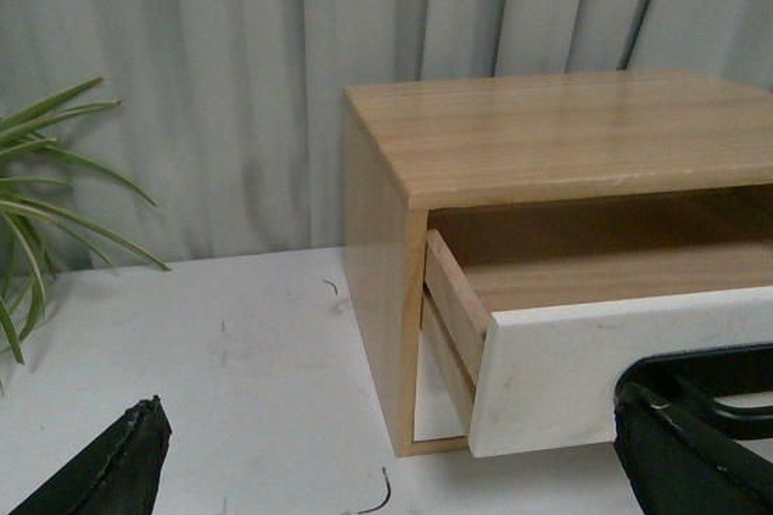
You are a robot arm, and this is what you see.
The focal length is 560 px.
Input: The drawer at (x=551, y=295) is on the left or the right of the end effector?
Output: Right
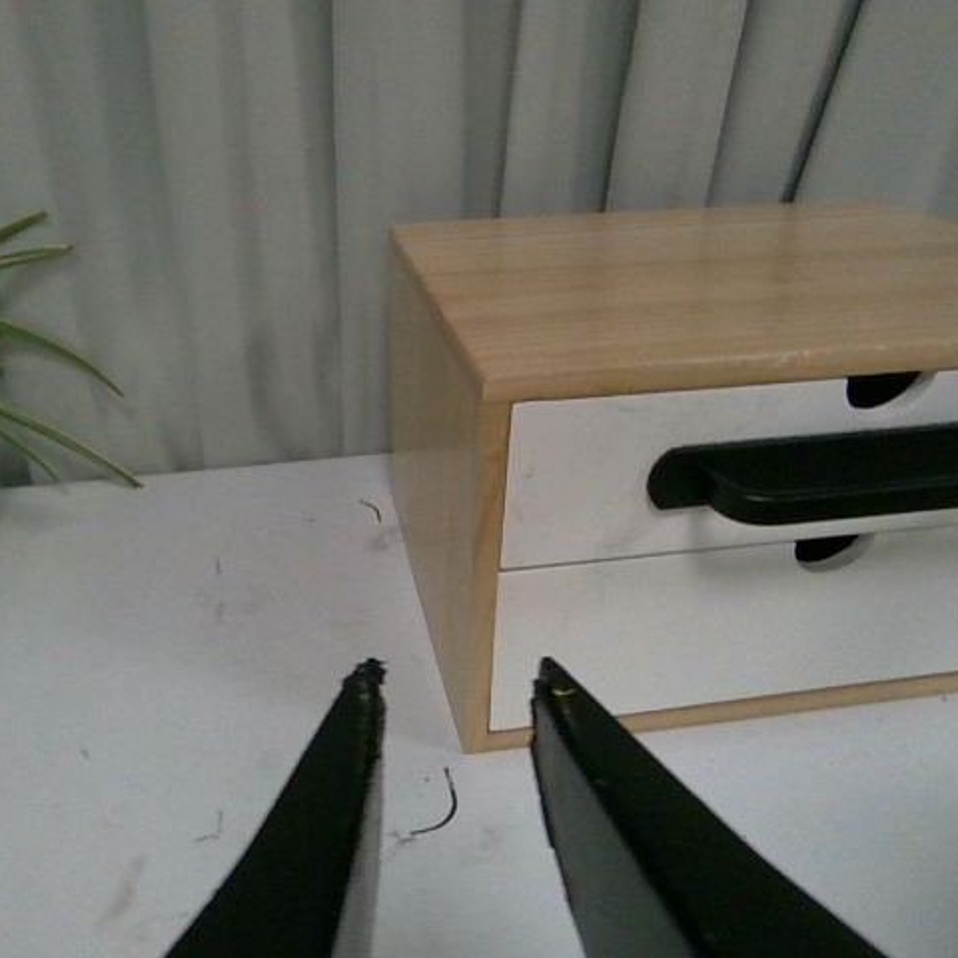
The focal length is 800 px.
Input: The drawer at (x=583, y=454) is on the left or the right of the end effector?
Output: Right
